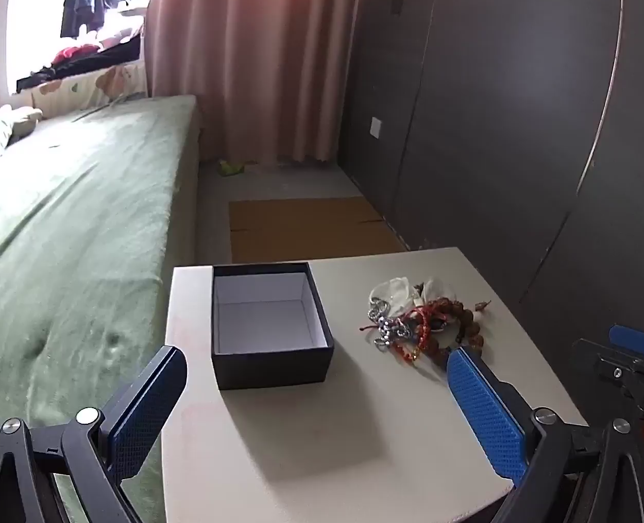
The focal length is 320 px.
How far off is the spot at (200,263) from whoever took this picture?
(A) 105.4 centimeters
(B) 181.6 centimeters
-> A
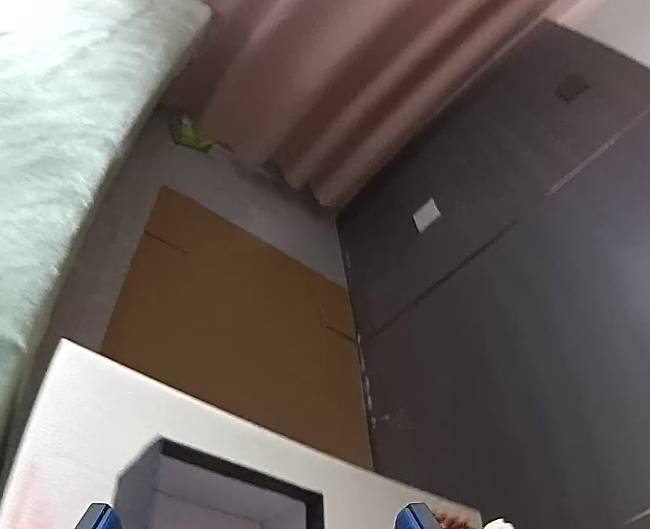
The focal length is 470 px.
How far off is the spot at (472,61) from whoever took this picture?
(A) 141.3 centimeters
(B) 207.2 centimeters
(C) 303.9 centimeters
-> A
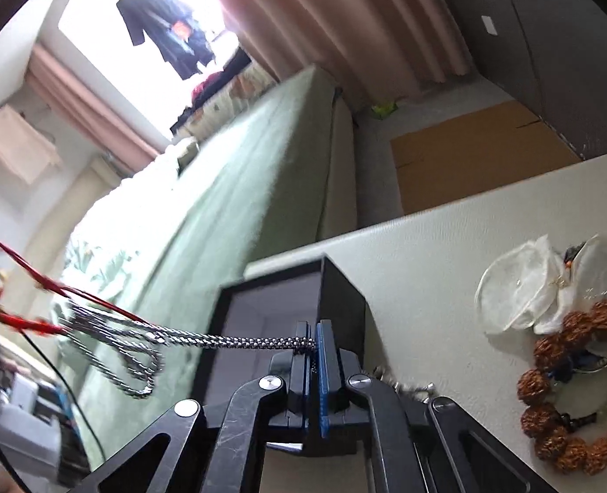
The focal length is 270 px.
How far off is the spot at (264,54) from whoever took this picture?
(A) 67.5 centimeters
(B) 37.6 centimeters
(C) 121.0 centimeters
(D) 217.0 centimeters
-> C
